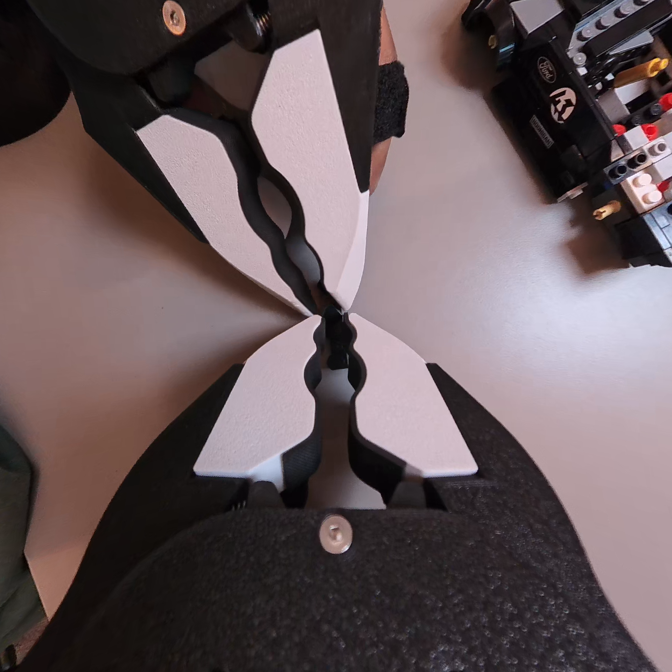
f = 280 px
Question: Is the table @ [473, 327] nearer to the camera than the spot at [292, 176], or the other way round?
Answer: the spot at [292, 176]

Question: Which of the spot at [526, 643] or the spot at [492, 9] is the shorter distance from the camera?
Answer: the spot at [526, 643]

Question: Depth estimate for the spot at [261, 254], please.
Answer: about 116 mm

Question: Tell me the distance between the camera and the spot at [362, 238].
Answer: about 108 mm

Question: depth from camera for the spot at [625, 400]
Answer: about 139 mm

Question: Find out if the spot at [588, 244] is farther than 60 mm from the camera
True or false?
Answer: true

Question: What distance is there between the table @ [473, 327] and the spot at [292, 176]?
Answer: about 112 mm

